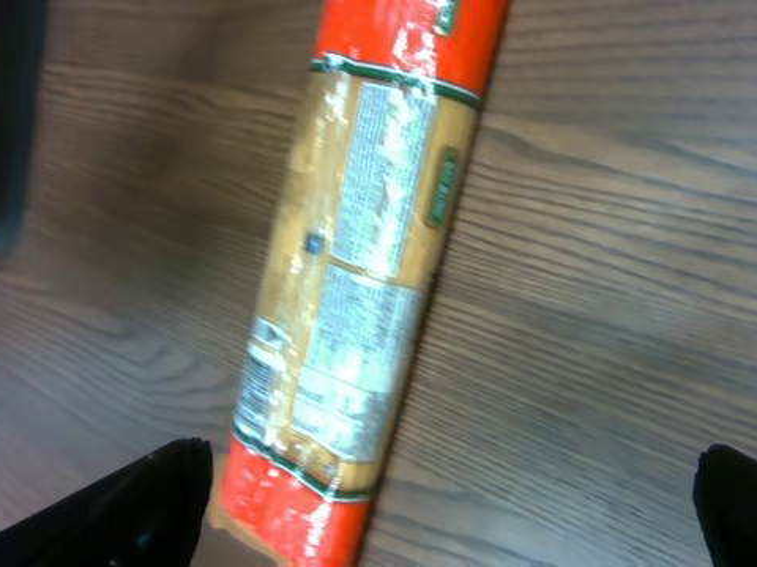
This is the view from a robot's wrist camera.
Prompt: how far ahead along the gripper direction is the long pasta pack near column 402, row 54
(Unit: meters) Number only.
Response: 0.150

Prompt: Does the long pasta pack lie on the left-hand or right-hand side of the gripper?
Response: left

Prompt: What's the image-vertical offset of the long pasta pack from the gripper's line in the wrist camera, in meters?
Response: up 0.069

